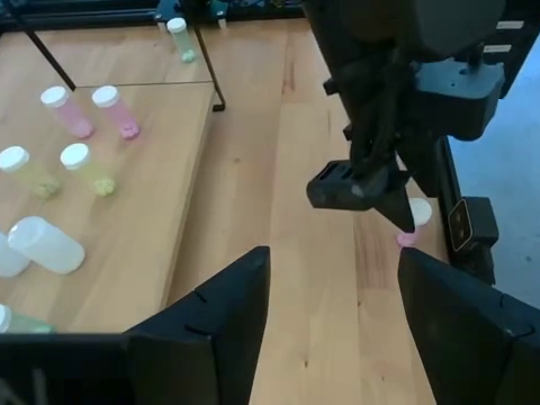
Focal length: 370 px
distance from fingertips to the white cap at <14, 156>? Answer in inches. Tell me briefly.
About 15.2 in from the white cap at <14, 156>.

Needed: the hand-frame displacement taking the fingertips to the pink bottle at <56, 100>. Answer in inches. Answer in a sentence.
Move 11.0 in to the left, 1.1 in up and 12.3 in forward.

